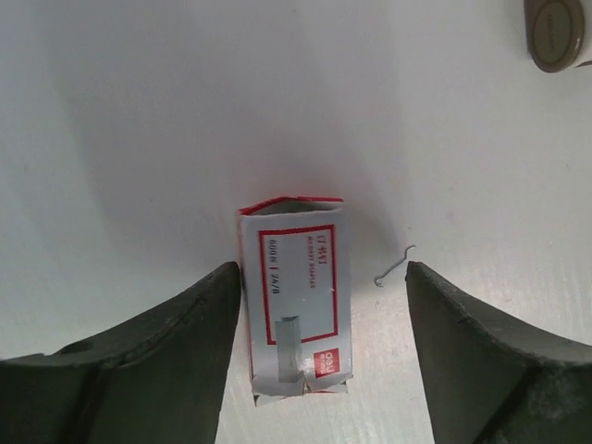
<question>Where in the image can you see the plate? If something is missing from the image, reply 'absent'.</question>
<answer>absent</answer>
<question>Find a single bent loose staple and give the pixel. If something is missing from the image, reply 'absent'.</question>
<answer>(395, 265)</answer>
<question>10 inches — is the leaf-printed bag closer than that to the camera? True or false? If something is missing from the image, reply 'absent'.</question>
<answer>absent</answer>
